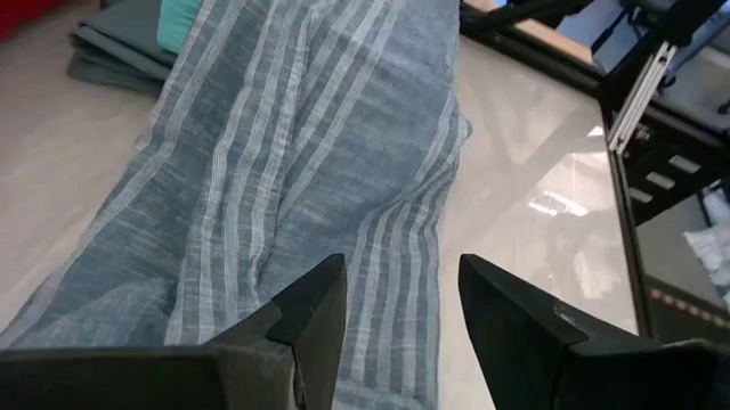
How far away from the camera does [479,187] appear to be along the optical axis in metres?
0.38

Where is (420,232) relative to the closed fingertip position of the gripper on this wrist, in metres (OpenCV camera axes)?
(0.031, 0.000, 0.180)

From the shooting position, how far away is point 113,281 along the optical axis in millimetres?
190

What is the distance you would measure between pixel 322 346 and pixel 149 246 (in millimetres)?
183

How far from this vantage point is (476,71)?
50.2 cm

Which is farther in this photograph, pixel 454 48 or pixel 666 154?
pixel 666 154

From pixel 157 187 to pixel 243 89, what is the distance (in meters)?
0.08

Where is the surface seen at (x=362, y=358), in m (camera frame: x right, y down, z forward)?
(-0.004, 0.095, 0.234)

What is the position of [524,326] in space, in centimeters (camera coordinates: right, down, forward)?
(2.9, 2.2, 6.9)

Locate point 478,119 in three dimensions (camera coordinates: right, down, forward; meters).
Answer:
(0.132, -0.107, 0.440)

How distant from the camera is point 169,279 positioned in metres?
0.21

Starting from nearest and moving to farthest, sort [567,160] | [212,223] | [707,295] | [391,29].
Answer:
1. [212,223]
2. [391,29]
3. [567,160]
4. [707,295]

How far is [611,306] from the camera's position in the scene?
1.102 feet

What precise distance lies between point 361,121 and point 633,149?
1.808 feet

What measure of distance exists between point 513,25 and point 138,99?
20.76 inches

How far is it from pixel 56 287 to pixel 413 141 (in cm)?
22.2

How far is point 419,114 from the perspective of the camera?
0.27 metres

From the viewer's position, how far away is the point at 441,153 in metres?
0.27

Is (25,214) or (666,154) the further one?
(666,154)

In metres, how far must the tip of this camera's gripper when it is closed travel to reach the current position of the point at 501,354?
0.04

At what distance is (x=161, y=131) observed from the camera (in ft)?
0.80

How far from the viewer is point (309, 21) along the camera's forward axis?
0.828 feet

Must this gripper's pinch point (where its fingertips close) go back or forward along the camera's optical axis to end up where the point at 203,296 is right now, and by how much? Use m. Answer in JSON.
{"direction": "forward", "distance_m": 0.072}

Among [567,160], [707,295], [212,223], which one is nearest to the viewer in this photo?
[212,223]

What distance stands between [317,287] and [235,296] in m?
0.13

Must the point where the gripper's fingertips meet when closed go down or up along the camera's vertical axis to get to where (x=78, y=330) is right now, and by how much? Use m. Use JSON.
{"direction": "down", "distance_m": 0.038}

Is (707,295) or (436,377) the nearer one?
(436,377)
